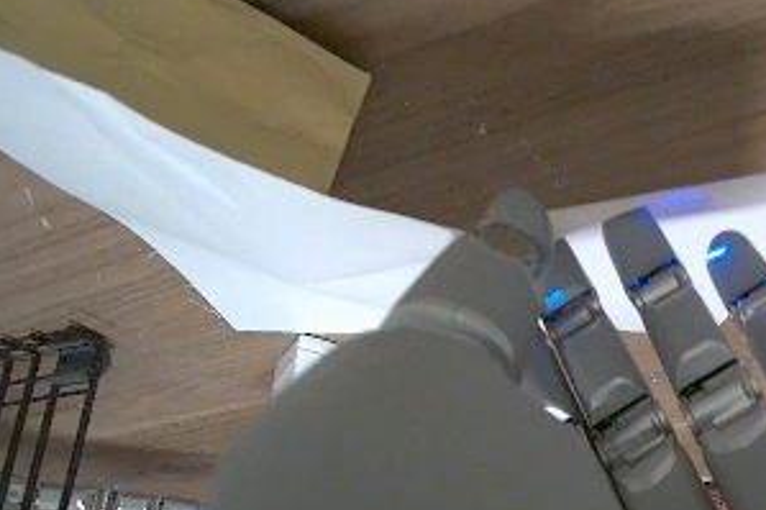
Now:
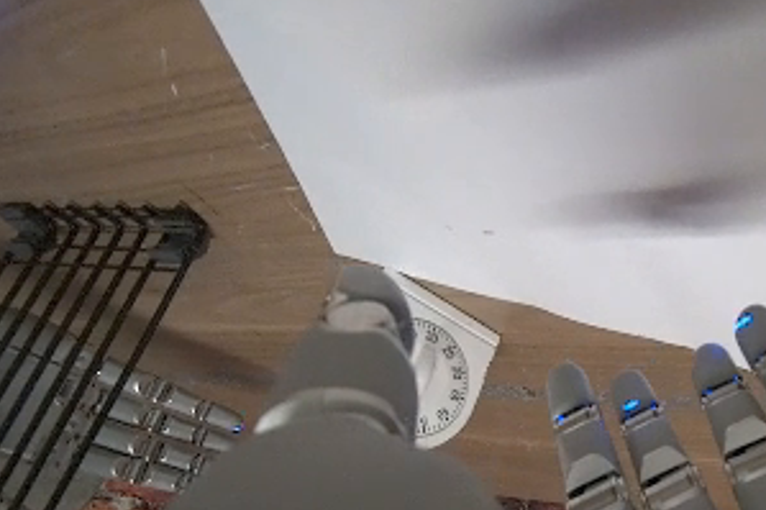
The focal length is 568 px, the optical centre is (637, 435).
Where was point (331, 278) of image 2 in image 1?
[242, 356]
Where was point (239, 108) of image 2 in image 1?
[118, 226]
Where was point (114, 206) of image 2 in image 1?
out of view
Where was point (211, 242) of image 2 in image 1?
[112, 352]
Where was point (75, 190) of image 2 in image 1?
out of view
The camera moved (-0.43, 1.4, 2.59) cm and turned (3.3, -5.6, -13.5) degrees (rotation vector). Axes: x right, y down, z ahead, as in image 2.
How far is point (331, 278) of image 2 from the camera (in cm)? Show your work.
Same point in image 1: (242, 356)
Lens distortion: small, but non-square pixels can throw off triangulation
Estimated depth: about 34.6 cm
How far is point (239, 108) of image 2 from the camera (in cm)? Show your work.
Same point in image 1: (118, 226)
Lens distortion: small, but non-square pixels can throw off triangulation
Estimated depth: about 24.3 cm
